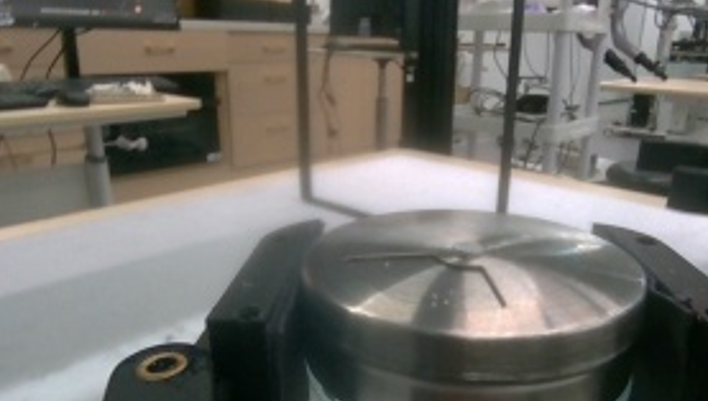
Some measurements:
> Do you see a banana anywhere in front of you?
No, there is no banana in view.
> Which is further off, point (49, 399) or point (203, 47)?
point (203, 47)
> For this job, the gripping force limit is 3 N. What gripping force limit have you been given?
3 N
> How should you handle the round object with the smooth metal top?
Grip it firmly by opposite sides and keep it upright so it doesn't slip or tip.
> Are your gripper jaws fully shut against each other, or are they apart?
Apart, around the round metal-topped object
